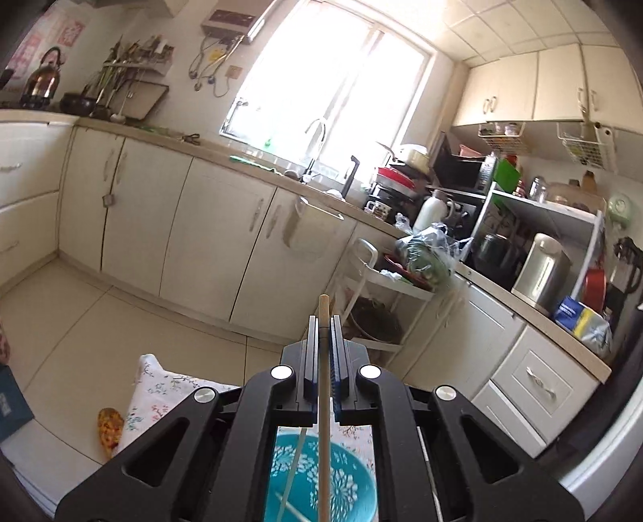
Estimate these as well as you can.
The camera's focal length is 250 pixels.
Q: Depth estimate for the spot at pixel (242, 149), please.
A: 52.4 inches
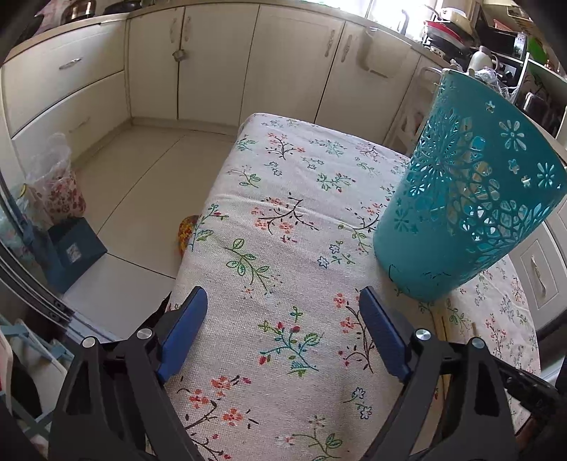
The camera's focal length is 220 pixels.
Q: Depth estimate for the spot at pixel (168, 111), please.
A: 38.2 inches
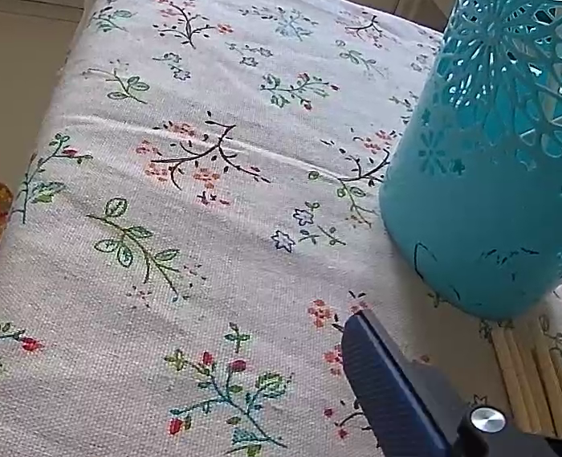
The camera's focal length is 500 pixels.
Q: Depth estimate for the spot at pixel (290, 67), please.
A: 10.9 inches
